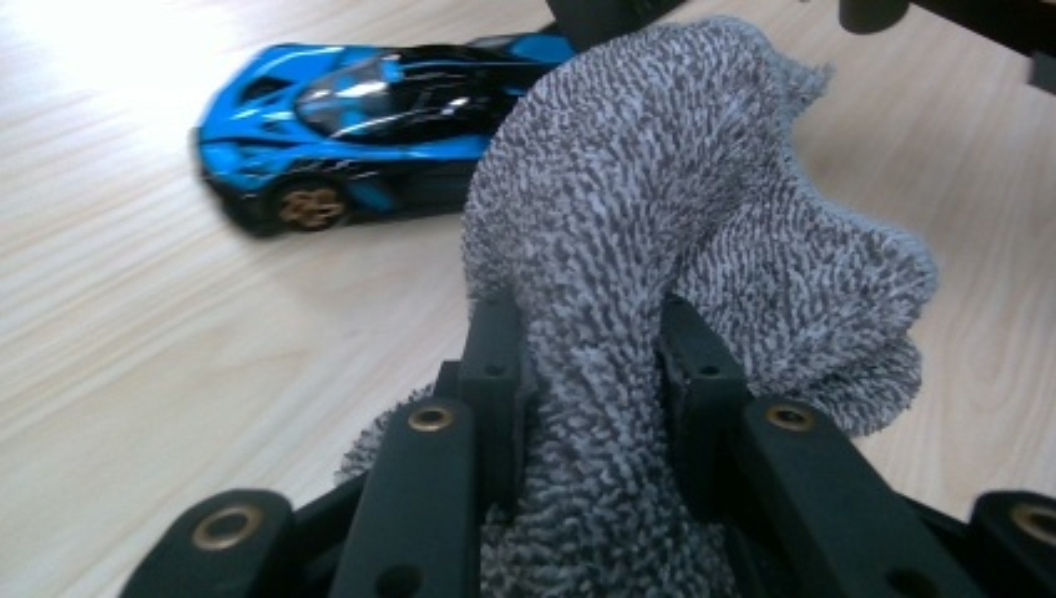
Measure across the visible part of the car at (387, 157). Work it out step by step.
Physical size ~ 5.8 cm
Opposite edges: (382, 48), (390, 217)
Size in the image = sqrt((390 - 382)**2 + (217 - 48)**2) = 169 px
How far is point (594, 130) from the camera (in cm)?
9.2
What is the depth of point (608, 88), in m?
0.095
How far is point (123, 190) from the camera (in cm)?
17.2
